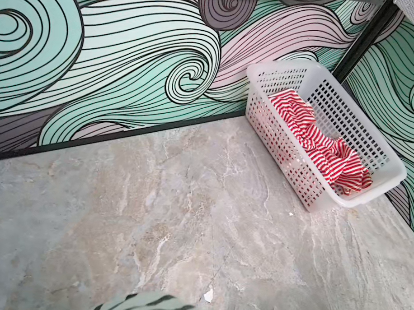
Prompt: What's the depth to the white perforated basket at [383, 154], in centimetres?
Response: Roughly 66.2 centimetres from the viewpoint.

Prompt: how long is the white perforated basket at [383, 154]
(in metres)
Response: It's 0.339 metres long.

